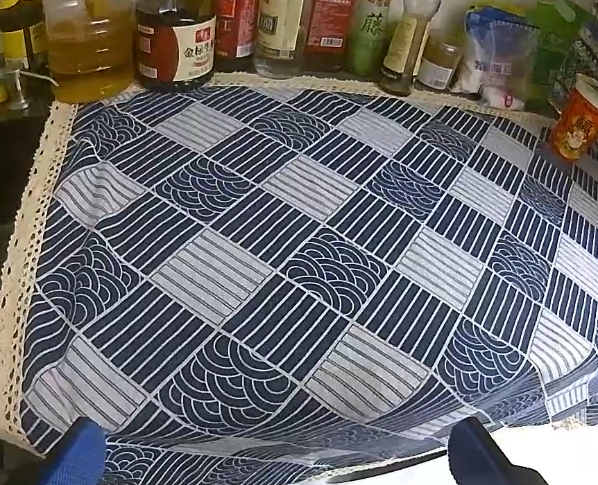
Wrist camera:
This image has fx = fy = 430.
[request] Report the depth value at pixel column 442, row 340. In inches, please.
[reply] 13.4 inches
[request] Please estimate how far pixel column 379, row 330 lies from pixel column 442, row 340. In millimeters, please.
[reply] 58 millimeters
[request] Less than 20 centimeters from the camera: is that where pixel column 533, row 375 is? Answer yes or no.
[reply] No
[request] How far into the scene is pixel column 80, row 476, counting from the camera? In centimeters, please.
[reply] 8.4 centimeters
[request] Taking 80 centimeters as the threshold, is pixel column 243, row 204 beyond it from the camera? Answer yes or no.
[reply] No
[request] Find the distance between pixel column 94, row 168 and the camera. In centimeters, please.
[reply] 40.4 centimeters
